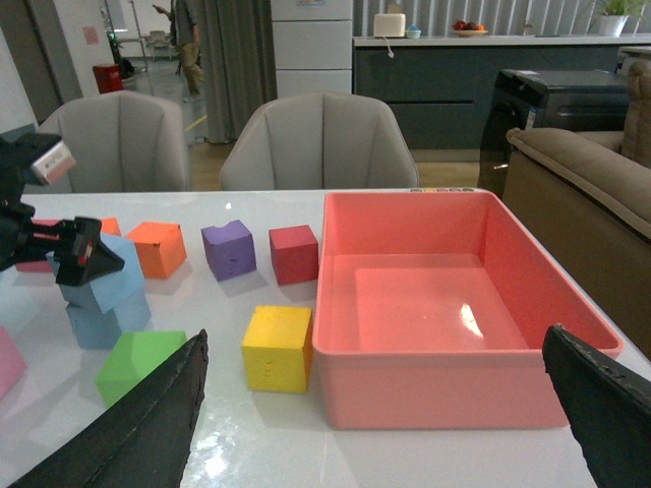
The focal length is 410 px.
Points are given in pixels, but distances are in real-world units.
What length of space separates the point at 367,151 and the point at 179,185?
0.484m

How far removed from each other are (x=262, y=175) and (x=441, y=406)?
806 mm

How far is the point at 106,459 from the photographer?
0.206 ft

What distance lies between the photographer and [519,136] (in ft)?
5.420

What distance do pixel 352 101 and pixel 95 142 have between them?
26.91 inches

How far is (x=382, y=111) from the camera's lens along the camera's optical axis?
1034 mm

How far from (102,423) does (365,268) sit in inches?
21.35

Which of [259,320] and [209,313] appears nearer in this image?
[259,320]

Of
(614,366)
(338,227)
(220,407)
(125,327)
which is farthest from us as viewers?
(338,227)

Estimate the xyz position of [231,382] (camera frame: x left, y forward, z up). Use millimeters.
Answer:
(100, 424, -141)

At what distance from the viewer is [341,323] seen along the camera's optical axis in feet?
1.649

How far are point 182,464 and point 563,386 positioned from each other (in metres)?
0.086

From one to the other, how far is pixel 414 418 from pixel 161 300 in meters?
0.367

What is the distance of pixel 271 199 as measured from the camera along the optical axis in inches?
32.98

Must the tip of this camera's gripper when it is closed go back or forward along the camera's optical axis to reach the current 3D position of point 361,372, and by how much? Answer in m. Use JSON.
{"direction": "forward", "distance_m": 0.228}

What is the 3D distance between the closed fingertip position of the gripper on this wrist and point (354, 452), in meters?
0.301

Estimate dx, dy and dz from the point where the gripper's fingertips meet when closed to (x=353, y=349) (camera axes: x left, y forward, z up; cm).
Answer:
(-2.3, 36.3, -9.2)

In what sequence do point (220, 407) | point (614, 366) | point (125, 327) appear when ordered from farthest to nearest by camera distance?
point (125, 327) > point (220, 407) > point (614, 366)

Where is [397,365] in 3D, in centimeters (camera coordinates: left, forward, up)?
(-5.6, 32.2, -9.3)

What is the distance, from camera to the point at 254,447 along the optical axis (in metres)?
0.361

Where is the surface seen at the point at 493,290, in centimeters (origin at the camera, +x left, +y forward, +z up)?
(-22.9, 55.2, -5.7)

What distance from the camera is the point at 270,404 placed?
1.315ft

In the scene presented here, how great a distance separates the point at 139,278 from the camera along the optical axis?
1.521 ft

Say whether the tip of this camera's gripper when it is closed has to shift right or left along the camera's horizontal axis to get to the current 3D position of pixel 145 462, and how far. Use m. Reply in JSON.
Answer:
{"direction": "left", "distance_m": 0.040}

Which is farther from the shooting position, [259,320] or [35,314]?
[35,314]

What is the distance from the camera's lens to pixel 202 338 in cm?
10.4

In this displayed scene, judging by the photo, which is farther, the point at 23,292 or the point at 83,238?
the point at 23,292
